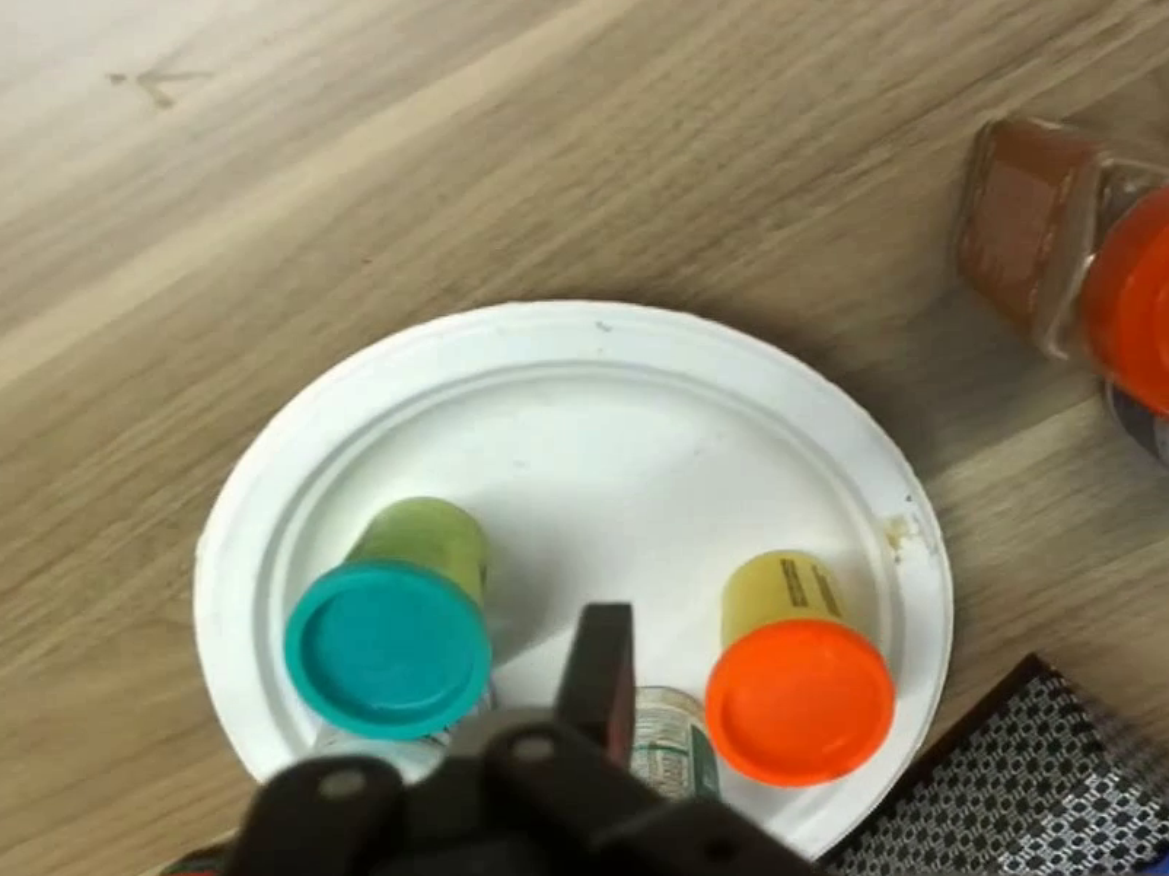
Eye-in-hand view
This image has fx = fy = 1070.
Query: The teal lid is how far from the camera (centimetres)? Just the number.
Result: 27.2
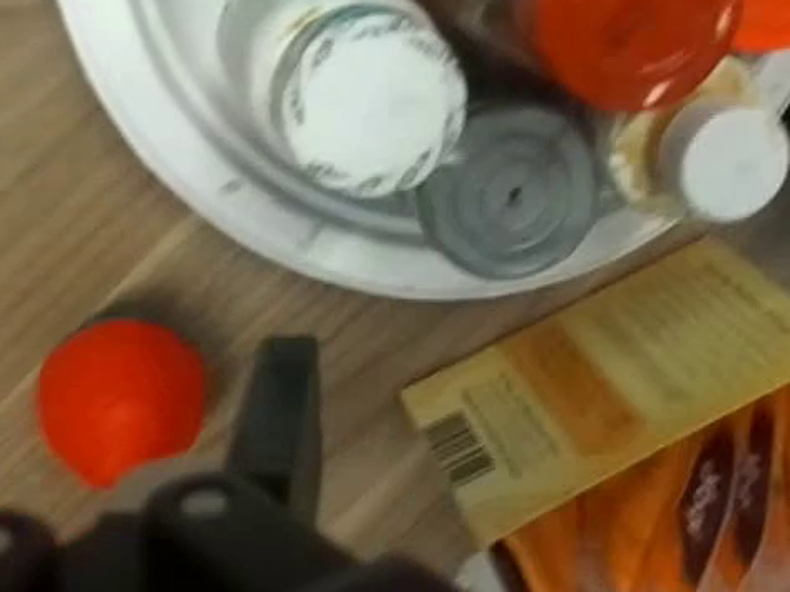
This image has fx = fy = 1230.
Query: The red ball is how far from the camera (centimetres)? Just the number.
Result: 30.7
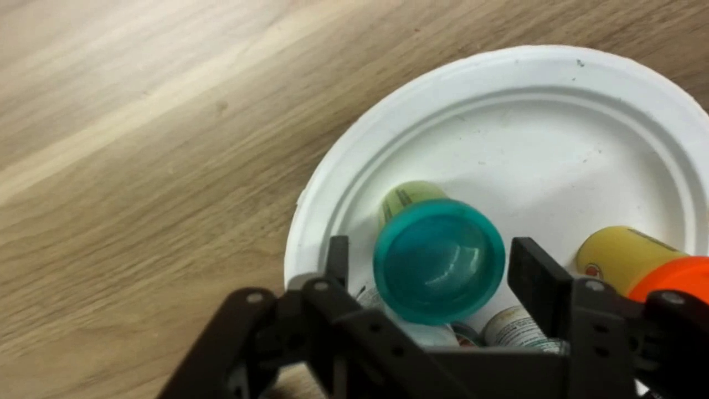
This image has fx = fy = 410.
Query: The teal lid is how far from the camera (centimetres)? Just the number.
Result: 15.7
